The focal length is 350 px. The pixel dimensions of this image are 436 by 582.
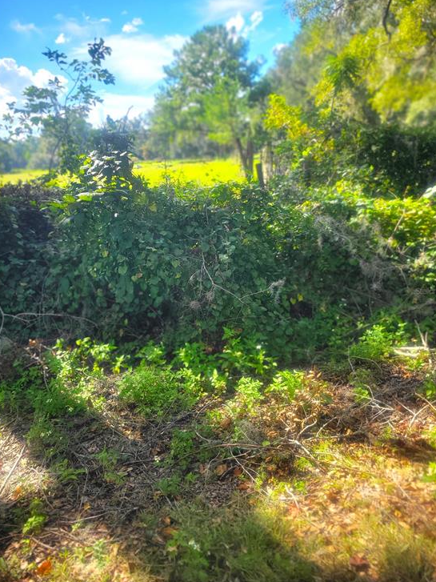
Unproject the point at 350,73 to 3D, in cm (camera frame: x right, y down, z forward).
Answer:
(297, -489, 781)

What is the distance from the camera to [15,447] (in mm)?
2862

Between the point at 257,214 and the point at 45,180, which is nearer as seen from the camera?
the point at 257,214

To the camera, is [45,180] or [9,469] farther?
[45,180]

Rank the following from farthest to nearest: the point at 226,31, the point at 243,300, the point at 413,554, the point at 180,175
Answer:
the point at 226,31 → the point at 180,175 → the point at 243,300 → the point at 413,554

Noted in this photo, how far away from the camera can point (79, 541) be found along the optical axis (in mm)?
2093

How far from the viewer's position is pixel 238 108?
52.2ft

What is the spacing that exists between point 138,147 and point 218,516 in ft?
14.5

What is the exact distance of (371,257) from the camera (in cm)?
399

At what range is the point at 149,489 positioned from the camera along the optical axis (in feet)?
7.83

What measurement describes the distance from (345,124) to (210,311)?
6231 millimetres

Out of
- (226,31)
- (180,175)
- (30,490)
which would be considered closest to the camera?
(30,490)

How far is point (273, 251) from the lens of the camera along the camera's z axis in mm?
4047

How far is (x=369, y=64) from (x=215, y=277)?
28.2 feet

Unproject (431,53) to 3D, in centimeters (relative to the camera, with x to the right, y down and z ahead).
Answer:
(520, -579, 844)

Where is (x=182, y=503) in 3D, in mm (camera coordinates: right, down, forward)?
(-225, 1359, 2247)

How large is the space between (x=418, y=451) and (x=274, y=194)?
3.19 metres

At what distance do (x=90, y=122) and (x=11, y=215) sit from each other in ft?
6.81

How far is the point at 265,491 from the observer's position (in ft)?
7.50

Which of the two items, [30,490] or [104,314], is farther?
[104,314]

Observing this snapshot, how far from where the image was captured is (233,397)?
3170mm

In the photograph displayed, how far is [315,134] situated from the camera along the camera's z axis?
741cm

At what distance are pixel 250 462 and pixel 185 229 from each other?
238 cm
